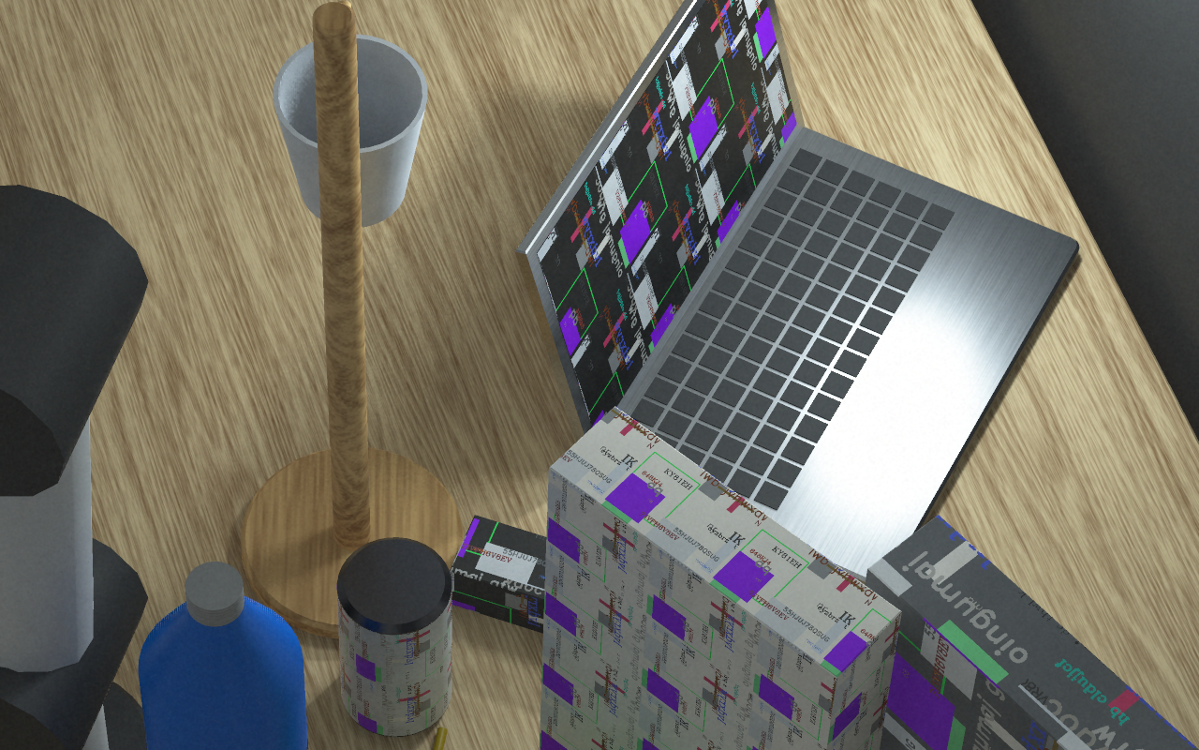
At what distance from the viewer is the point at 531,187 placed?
8.884 ft

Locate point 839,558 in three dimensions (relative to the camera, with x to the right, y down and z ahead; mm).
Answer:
(146, 111, 2532)

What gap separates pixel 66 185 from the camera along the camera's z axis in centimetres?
269.8

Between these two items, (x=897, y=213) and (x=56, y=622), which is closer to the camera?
(x=56, y=622)

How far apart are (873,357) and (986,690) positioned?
0.48 m

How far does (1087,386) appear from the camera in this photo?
262.7cm

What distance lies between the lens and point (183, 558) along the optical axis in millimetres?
2532

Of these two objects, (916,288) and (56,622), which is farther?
(916,288)

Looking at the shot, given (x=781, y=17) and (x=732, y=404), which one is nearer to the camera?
(x=732, y=404)

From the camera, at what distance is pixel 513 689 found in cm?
248.5

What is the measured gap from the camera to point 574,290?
249.9 cm

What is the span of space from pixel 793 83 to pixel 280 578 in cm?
48.6

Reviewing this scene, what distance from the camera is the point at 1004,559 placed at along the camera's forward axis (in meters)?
2.55

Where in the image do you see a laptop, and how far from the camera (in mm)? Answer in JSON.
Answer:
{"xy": [780, 292], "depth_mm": 2649}

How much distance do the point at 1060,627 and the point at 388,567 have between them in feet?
1.37

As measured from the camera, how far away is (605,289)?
2534mm

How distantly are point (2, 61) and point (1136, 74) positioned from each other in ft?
2.45

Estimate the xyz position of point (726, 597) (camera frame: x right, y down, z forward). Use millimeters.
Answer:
(66, 116, 2166)
